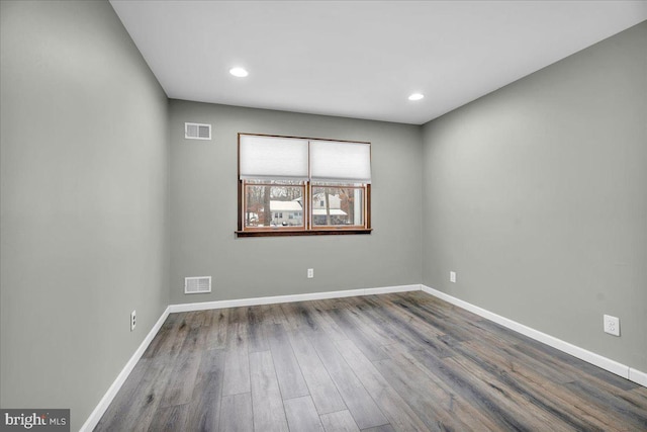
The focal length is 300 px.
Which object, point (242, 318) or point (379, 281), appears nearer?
point (242, 318)

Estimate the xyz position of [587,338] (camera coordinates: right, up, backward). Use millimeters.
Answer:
(2100, -972, -2385)

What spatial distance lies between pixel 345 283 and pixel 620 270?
108 inches

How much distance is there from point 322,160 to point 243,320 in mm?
2204

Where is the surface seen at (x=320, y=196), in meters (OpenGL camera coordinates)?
(-0.03, 0.26, -4.14)

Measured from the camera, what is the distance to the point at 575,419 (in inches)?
66.9

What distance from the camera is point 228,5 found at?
192 centimetres

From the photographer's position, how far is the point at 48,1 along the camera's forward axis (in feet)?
4.11

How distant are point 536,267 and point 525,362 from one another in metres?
0.90

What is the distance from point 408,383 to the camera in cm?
206

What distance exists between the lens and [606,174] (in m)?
2.27

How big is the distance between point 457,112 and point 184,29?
3.12m

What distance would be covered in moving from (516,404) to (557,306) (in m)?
1.22

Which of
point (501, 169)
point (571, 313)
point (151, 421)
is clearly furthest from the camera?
point (501, 169)

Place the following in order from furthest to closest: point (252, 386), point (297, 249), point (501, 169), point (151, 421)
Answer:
point (297, 249) > point (501, 169) > point (252, 386) > point (151, 421)

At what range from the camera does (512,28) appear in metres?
2.15

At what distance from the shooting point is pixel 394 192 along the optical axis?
4.36m

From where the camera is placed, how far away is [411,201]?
14.6ft

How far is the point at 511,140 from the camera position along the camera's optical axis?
3.04 m

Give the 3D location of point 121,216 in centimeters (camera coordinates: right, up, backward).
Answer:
(-139, 0, -207)

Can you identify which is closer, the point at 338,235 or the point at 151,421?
the point at 151,421

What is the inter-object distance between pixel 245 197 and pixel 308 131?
1209mm
